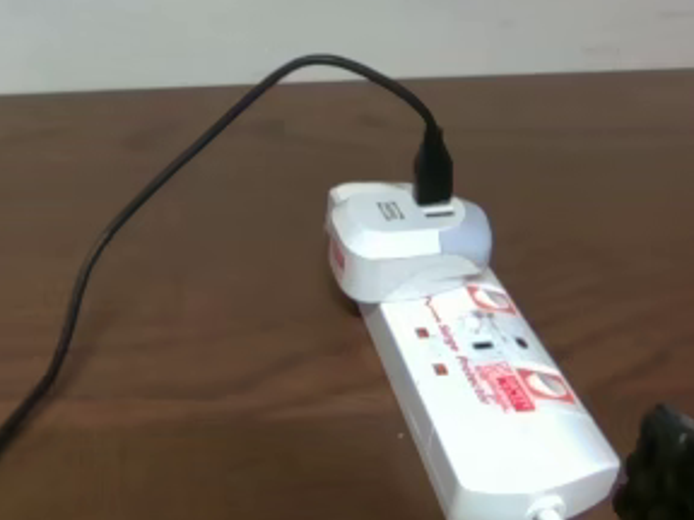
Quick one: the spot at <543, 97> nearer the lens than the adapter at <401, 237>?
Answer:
no
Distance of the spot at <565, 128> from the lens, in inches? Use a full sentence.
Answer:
The depth of the spot at <565, 128> is 23.3 inches.
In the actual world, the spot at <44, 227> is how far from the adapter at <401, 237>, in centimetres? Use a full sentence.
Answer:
A straight line from the spot at <44, 227> to the adapter at <401, 237> would be 21.0 centimetres long.
